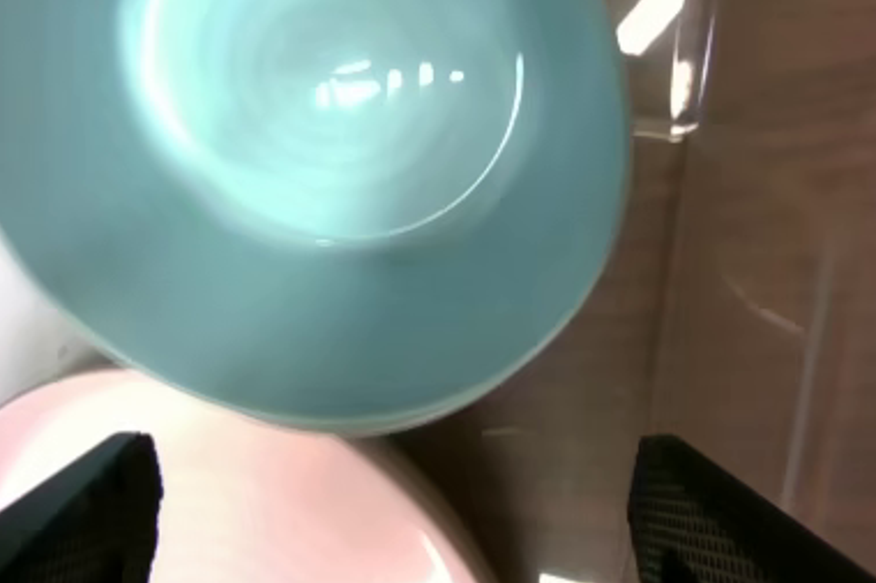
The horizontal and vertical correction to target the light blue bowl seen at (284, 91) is 2.5 centimeters to the left and 2.0 centimeters up.
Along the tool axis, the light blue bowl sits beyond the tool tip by 10.6 centimeters.
